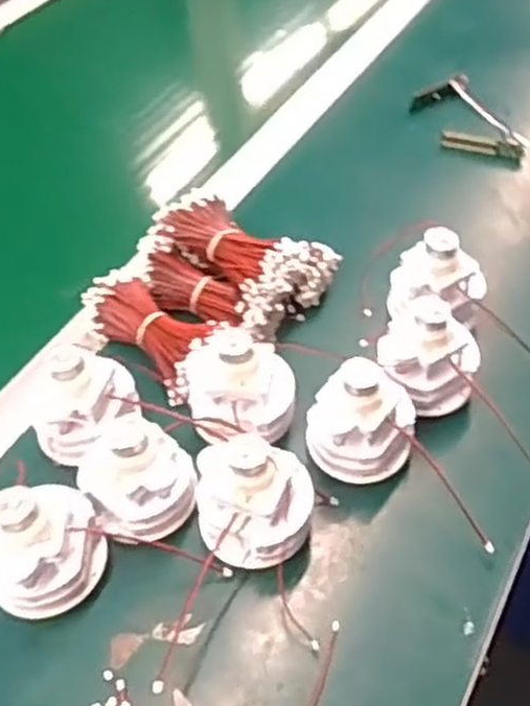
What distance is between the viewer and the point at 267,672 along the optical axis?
1.592 feet

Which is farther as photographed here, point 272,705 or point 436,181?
point 436,181

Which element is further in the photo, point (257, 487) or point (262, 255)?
point (262, 255)

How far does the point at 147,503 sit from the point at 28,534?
0.245 feet

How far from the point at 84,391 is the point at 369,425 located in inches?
7.50

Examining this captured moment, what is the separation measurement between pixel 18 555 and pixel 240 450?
13.7cm

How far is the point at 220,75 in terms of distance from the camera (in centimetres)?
164.8

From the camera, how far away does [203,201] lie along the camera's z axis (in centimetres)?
64.5

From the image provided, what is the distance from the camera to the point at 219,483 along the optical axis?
49.0cm

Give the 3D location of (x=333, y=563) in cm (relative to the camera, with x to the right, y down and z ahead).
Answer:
(4.4, 13.4, 51.5)

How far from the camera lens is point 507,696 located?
90.1 centimetres

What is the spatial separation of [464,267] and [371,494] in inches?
7.48

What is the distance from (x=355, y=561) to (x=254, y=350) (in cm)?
15.2

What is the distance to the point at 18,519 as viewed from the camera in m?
0.460

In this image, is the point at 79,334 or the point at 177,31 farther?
the point at 177,31

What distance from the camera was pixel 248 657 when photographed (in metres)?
0.491

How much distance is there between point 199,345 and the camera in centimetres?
58.3

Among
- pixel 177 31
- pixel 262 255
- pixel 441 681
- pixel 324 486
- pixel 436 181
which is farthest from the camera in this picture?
pixel 177 31

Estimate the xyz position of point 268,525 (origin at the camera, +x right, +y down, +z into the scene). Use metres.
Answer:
(0.002, 0.104, 0.487)

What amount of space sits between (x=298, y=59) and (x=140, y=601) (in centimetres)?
161.0

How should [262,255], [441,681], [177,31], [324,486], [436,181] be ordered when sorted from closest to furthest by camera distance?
1. [441,681]
2. [324,486]
3. [262,255]
4. [436,181]
5. [177,31]

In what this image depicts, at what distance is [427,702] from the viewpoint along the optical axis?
0.466 metres

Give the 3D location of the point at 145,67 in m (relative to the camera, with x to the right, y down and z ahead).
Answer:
(-0.251, -0.603, 1.659)
